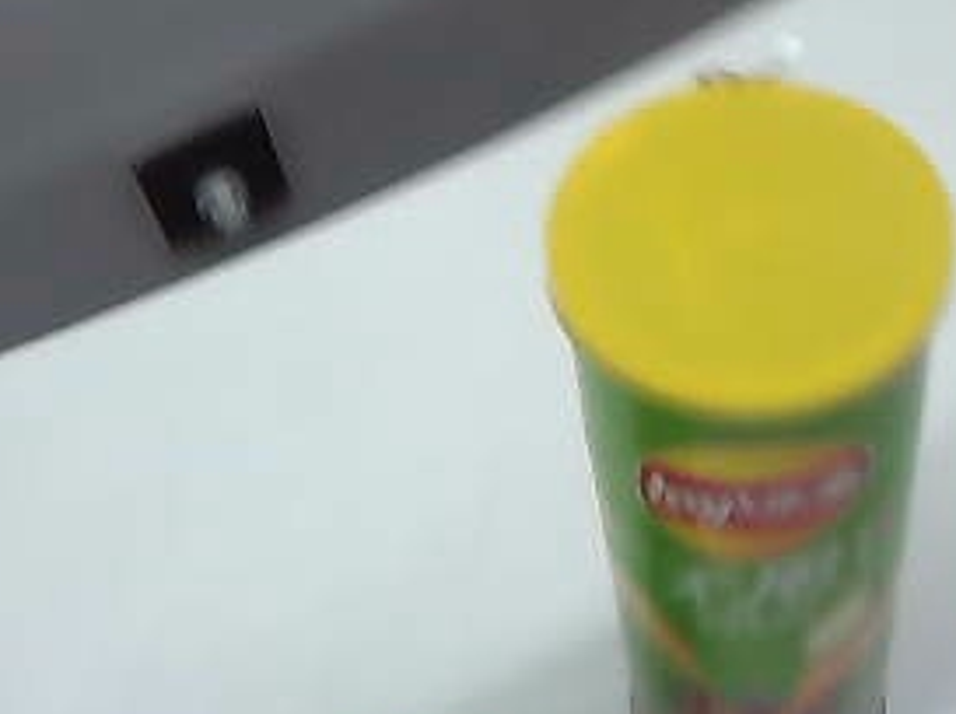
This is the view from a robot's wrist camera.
How wide is the yellow lid near <751, 229>, so I know how far to open the claw (millimeters)? Tell me briefly.
Answer:
Just about 70 mm.
What is the distance between the camera and the yellow lid near <751, 229> (millimeters)? Tell me briefly.
Answer:
Roughly 283 mm.
